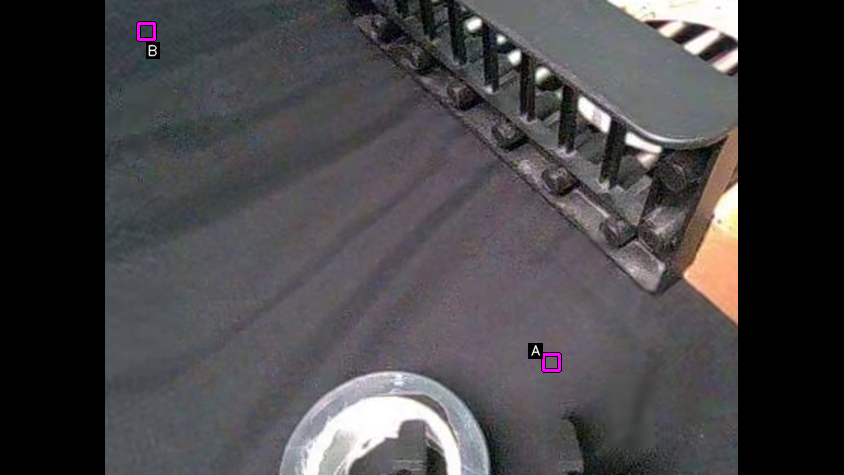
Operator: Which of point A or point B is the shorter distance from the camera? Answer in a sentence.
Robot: Point A is in front.
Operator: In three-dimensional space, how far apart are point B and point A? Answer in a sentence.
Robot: That's roughly 11.5 inches.
